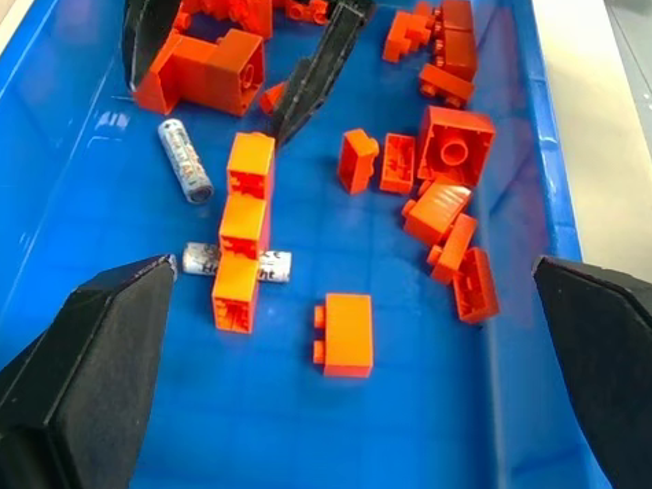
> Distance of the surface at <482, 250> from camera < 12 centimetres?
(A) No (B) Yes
(A) No
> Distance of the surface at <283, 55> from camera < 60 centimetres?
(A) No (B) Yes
(B) Yes
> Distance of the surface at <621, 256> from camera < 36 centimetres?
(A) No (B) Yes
(B) Yes
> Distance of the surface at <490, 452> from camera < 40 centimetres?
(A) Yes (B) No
(A) Yes
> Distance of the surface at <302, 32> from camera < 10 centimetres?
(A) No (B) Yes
(A) No
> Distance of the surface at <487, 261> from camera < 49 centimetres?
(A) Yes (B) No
(A) Yes
